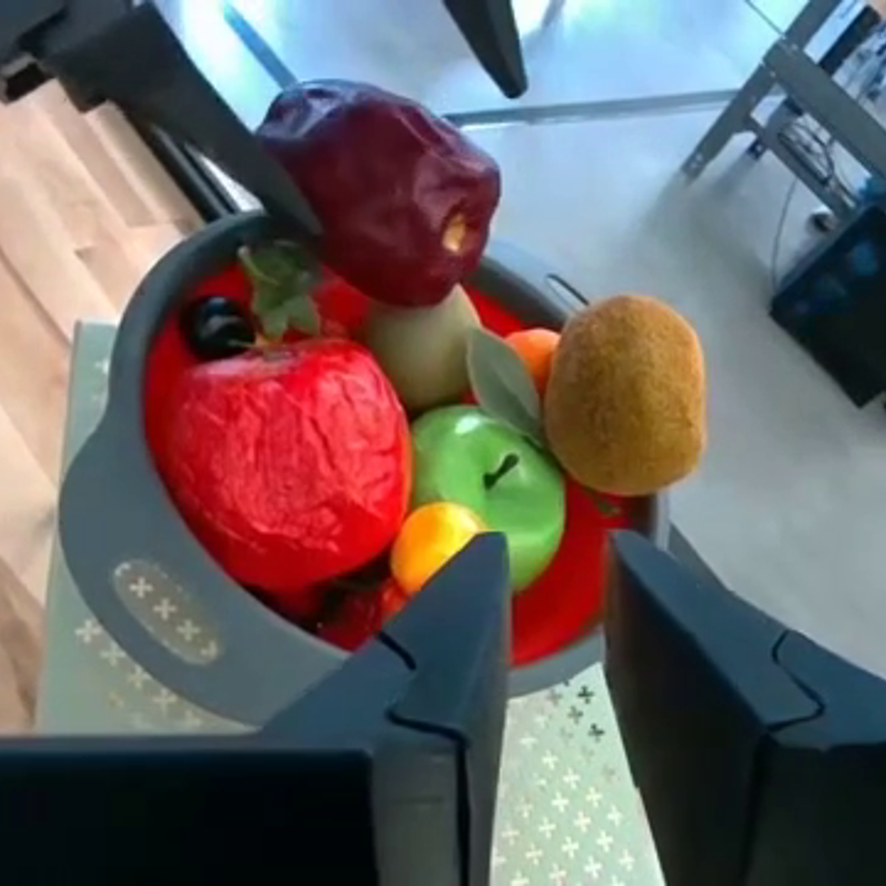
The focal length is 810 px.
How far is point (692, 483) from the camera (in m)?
2.009
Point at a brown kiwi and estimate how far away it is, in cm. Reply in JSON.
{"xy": [628, 397], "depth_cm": 27.3}
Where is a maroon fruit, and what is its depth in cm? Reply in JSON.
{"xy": [382, 183], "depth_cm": 24.2}
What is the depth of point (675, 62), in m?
3.534
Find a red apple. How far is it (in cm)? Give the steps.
Position in the image: (284, 456)
Edge pixels: (258, 349), (314, 586)
Size in the image = sqrt((314 - 258)**2 + (586 - 349)**2) = 244 px
Physical size ~ 7.1 cm
Depth = focal length * physical size / size in the image = 810 * 7.1 / 244 = 23.6 cm
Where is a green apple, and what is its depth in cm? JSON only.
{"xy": [495, 481], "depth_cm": 28.7}
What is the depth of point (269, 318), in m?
0.277
